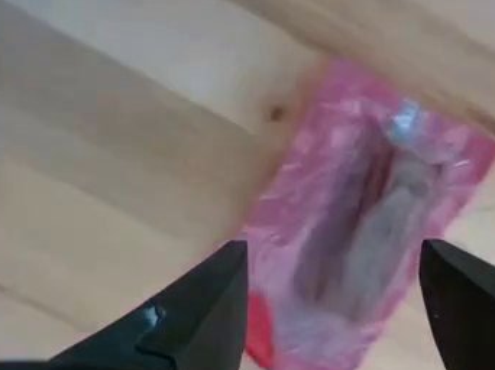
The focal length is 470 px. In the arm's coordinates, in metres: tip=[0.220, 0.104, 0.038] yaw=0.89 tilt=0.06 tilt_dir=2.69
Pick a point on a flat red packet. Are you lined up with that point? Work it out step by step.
Flat red packet: at (366, 237)
Going straight down, the gripper lands at: (336, 192)
Offset right in the picture ≈ 0.011 m
Offset up in the picture ≈ -0.017 m
Picture right, in the arm's axes = (cos(yaw), sin(yaw)) = (cos(0.89), sin(0.89)) = (0.629, 0.777)
Picture up, in the arm's axes = (-sin(yaw), cos(yaw)) = (-0.777, 0.629)
Move = offset right × picture right + offset up × picture up = 0.011 × (0.629, 0.777) + (-0.017) × (-0.777, 0.629) = (0.020, -0.002) m
New position = tip + move = (0.220, 0.104) + (0.020, -0.002) = (0.240, 0.102) m
Distance to move = √(0.020² + (-0.002)²) = 0.02010 m
Lined up (within 0.02 m)? 0.02010 ≥ 0.02, so no
